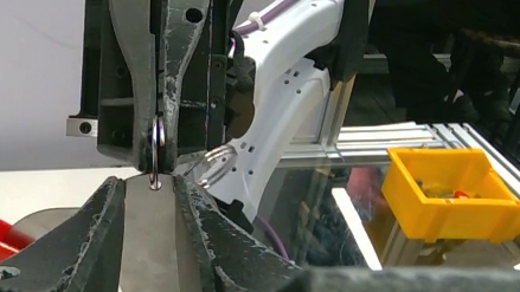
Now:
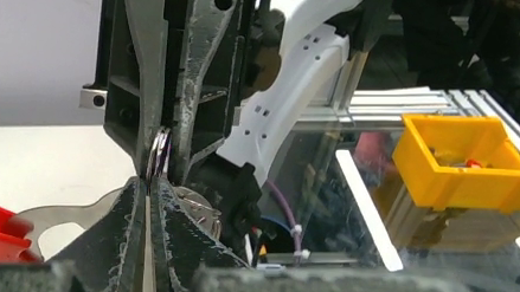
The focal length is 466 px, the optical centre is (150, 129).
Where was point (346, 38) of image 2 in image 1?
[325, 71]
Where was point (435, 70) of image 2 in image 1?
[420, 105]
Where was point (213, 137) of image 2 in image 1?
moved
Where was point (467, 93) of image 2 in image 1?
[450, 127]
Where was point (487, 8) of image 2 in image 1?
[466, 45]
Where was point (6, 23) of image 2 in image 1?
[0, 70]
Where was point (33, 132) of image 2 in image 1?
[27, 177]
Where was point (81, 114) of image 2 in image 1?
[74, 157]
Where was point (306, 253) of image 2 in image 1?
hidden
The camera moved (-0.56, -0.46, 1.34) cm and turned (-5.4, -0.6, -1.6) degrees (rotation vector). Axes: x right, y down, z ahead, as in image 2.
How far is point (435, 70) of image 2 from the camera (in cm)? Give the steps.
Same point in image 1: (420, 105)
Lens distortion: small
Without the rotation = (420, 105) rotated by (5.4, 0.6, 1.6) degrees = (430, 68)
Shift in x = 430 − 435 = -5 px, too small to triangulate
Depth by eye ≈ 182.0 cm
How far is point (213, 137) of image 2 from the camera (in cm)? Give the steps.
Same point in image 1: it moved, so can't triangulate
Depth by eye ≈ 20.7 cm
